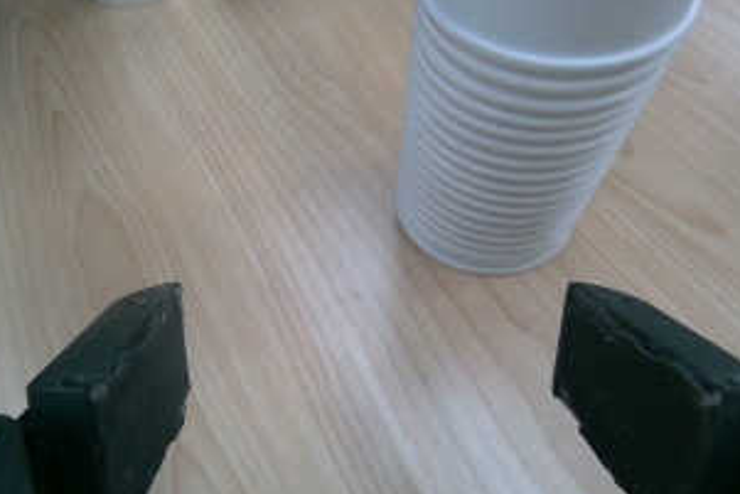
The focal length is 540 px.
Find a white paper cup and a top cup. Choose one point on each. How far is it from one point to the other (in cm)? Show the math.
White paper cup: at (537, 65), depth: about 12.7 cm
Top cup: at (542, 33), depth: about 12.1 cm
Gap in the image plane: about 0.5 cm
Depth gap = 12.7 - 12.1 = 0.6 cm
Straight-line distance = sqrt(gap in the image plane^2 + depth gap^2) = sqrt(0.5^2 + 0.6^2) = 0.8 cm
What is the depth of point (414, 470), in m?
0.171
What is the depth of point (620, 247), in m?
0.210
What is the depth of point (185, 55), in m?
0.282
